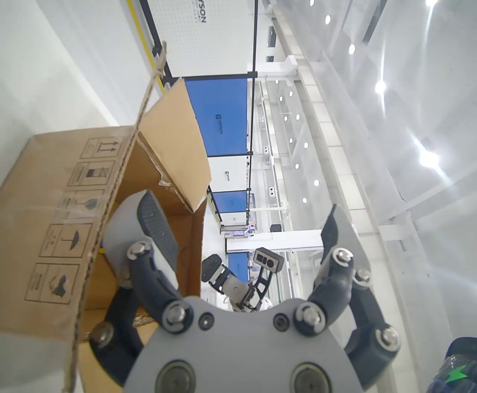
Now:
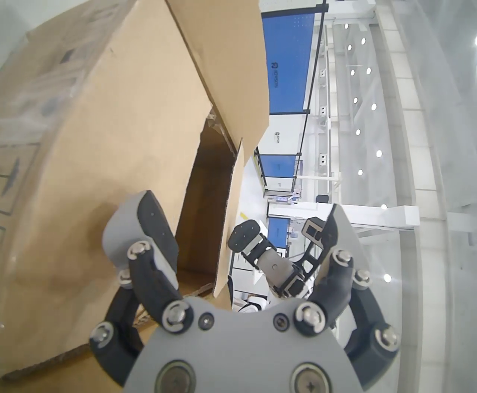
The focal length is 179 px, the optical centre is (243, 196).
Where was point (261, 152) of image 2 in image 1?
[213, 190]
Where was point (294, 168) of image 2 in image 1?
[247, 201]
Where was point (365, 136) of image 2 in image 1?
[303, 169]
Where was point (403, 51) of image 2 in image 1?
[322, 101]
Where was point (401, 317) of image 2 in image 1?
hidden
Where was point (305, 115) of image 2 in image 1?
[249, 156]
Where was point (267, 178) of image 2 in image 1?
[222, 214]
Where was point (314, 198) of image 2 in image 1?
[268, 229]
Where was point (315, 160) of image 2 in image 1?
[265, 193]
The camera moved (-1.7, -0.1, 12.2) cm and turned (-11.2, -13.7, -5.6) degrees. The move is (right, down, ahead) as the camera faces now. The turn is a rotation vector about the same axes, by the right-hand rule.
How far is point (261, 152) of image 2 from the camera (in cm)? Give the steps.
Same point in image 1: (213, 190)
Lens distortion: small
Without the rotation = (213, 190) rotated by (11.2, 13.7, 5.6) degrees = (258, 154)
Shift in x = 258 - 261 = -3 px, too small to triangulate
Estimated depth ~ 428.2 cm
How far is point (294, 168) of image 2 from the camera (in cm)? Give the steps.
Same point in image 1: (247, 201)
Lens distortion: small
Without the rotation = (247, 201) rotated by (11.2, 13.7, 5.6) degrees = (293, 168)
Shift in x = 293 - 294 = -1 px, too small to triangulate
Estimated depth ~ 473.8 cm
